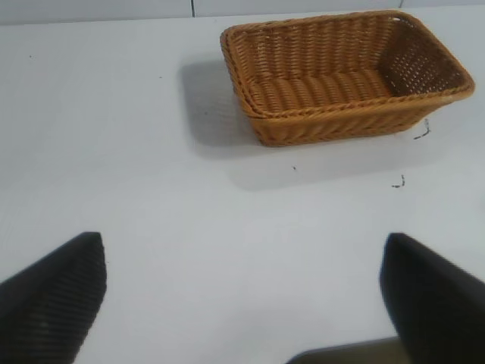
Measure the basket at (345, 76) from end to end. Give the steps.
Physical span ≈ 25.8 cm
Opposite edges: (233, 88), (460, 63)
Span in pixels = √((460 - 233)² + (88 - 63)²) = 228 px
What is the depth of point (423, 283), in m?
0.100
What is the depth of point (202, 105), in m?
0.505
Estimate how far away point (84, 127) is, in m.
0.468
